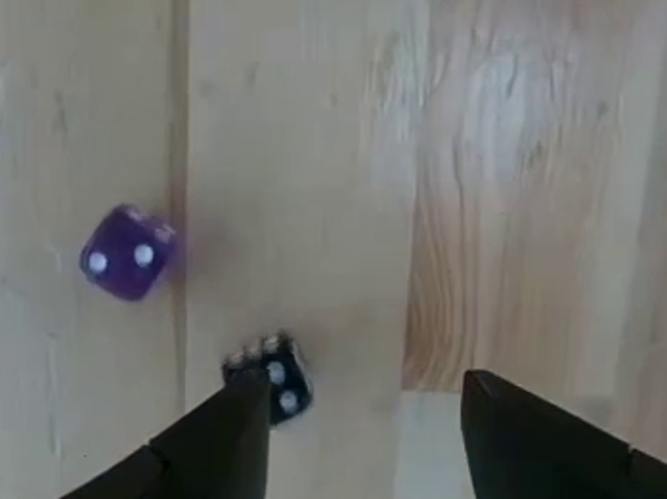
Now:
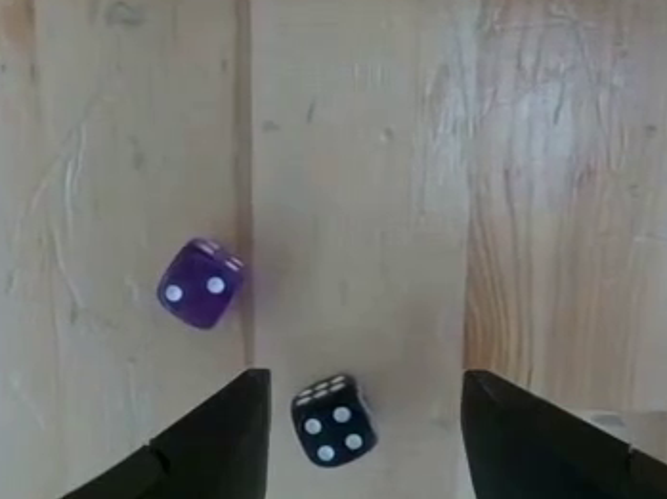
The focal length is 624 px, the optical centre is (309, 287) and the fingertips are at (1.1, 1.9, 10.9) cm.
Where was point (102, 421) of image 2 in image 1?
[18, 399]
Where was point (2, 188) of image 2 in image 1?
out of view
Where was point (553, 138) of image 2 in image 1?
[505, 113]
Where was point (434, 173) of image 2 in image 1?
[381, 143]
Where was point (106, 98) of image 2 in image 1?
[27, 47]
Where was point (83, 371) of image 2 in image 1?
out of view
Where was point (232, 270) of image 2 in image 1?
[162, 239]
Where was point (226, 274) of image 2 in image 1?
[156, 243]
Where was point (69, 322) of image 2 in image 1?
out of view
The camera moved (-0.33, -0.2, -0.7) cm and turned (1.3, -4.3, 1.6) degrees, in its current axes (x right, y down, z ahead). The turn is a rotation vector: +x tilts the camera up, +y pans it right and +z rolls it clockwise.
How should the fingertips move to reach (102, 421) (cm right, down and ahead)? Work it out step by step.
Same point in image 1: (18, 399)
Lens distortion: small
Without the rotation = (18, 399) rotated by (-1.3, 4.3, -1.6) degrees = (75, 417)
Shift in x = 75 - 102 = -27 px
Pixels from centre = 75 - 309 = -234 px
Depth = (focal length * move right - pixels from centre * move ahead) / shift = (624 * (-0.33) - (-234) * (-0.7)) / (-27) = (-205.92 - 163.8) / (-27) = -369.72 / (-27) = 13.7 cm
Right of the camera = (x - centre x) * depth / focal length = (102 - 309) * 13.7 / 624 = -4.5 cm
Down from the camera = (y - centre y) * depth / focal length = (421 - 287) * 13.7 / 624 = 2.9 cm
Offset = (right, down, depth) - fingertips = (-4.5, 2.9, 13.7) - (1.1, 1.9, 10.9) = (-5.6, 1.0, 2.8) cm
Would closing now pinch that exact spot? no
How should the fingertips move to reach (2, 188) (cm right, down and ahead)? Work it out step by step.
Same point in image 1: out of view, so can't triangulate
Depth by eye ~ 12.9 cm
Right of the camera = (x - centre x) * depth / focal length = (2 - 309) * 12.9 / 624 = -6.3 cm
Down from the camera = (y - centre y) * depth / focal length = (188 - 287) * 12.9 / 624 = -2.0 cm
Offset = (right, down, depth) - fingertips = (-6.3, -2.0, 12.9) - (1.1, 1.9, 10.9) = (-7.4, -3.9, 2.0) cm
Would closing now pinch that exact spot? no
